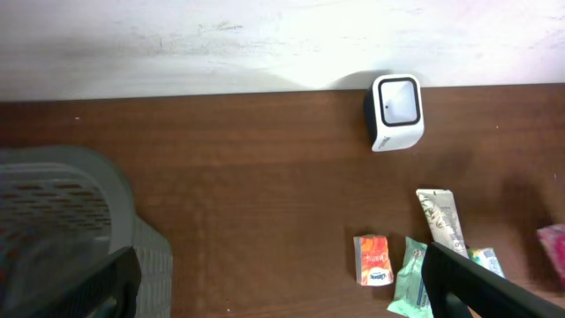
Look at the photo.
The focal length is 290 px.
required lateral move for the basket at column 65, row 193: left
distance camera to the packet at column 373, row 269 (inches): 18.1
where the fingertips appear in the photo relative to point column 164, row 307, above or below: above
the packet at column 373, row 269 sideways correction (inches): 5.8 to the right
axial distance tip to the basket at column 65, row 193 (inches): 6.4
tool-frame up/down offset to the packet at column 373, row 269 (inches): 11.4 down
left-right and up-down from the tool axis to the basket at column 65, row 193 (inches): 8.3 to the left, then 3.1 down
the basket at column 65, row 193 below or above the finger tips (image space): above
